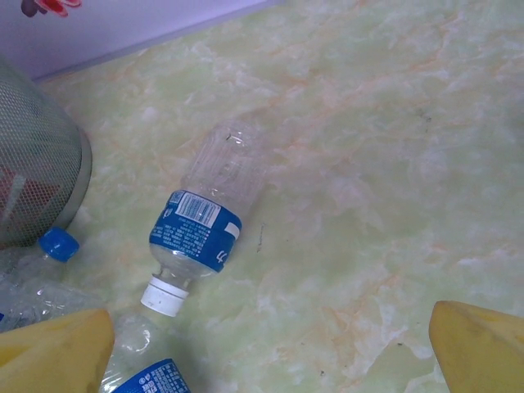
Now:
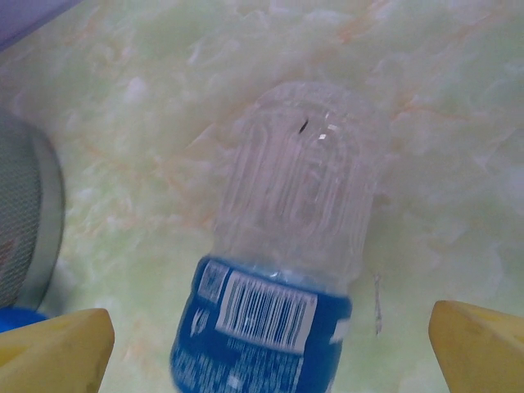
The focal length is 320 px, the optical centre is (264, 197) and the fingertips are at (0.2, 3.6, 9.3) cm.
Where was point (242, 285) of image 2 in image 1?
[189, 196]
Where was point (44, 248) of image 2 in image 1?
[74, 197]
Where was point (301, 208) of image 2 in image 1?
[221, 171]
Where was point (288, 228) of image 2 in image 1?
[214, 178]
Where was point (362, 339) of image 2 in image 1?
[249, 253]
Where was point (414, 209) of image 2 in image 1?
[287, 192]
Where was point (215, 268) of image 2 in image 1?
[179, 192]
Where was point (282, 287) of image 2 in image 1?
[206, 200]
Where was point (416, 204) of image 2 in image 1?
[288, 190]
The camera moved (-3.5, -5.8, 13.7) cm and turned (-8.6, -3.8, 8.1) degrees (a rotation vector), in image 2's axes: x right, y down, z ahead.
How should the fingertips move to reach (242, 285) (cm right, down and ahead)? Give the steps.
Same point in image 1: (189, 196)
Lens distortion: small
Corrected for the turn = (189, 196) rotated by (8.6, 3.8, -8.1) degrees = (208, 157)
Parallax in y = 157 - 285 = -128 px
Pixels from centre = 157 - 197 = -40 px
Depth = (focal length * move down - pixels from centre * move ahead) / parallax = (320 * (-5.8) - (-40) * 13.7) / (-128) = (-1856 - (-548)) / (-128) = -1308 / (-128) = 10.2 cm
Right of the camera = (x - centre x) * depth / focal length = (242 - 264) * 10.2 / 320 = -0.7 cm
Down from the camera = (y - centre y) * depth / focal length = (285 - 197) * 10.2 / 320 = 2.8 cm
Offset = (right, down, depth) - fingertips = (-0.7, 2.8, 10.2) - (0.2, 3.6, 9.3) = (-0.9, -0.8, 0.9) cm
Would the fingertips close on that exact spot? maybe
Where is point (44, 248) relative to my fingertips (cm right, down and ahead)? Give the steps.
Same point in image 1: (74, 197)
Lens distortion: small
Corrected for the turn = (74, 197) rotated by (8.6, 3.8, -8.1) degrees = (99, 174)
Parallax in y = 174 - 248 = -74 px
Pixels from centre = 174 - 197 = -23 px
Depth = (focal length * move down - pixels from centre * move ahead) / parallax = (320 * (-5.8) - (-23) * 13.7) / (-74) = (-1856 - (-315.1)) / (-74) = -1540.9 / (-74) = 20.8 cm
Right of the camera: about -14.5 cm
Down from the camera: about 3.4 cm
Offset = (right, down, depth) - fingertips = (-14.5, 3.4, 20.8) - (0.2, 3.6, 9.3) = (-14.7, -0.2, 11.5) cm
Would the fingertips close on that exact spot? no
